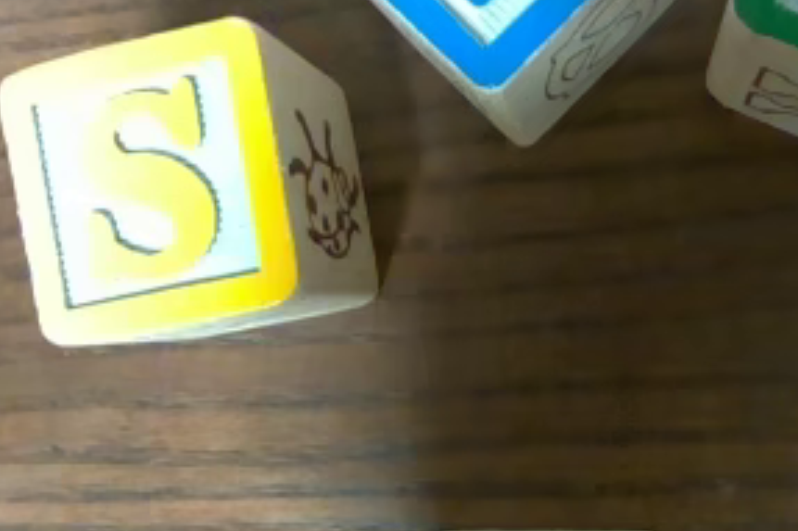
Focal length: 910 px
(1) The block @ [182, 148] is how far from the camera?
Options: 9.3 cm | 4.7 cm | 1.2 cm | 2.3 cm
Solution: 9.3 cm
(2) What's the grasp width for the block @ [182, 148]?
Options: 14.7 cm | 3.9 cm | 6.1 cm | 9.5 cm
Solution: 3.9 cm
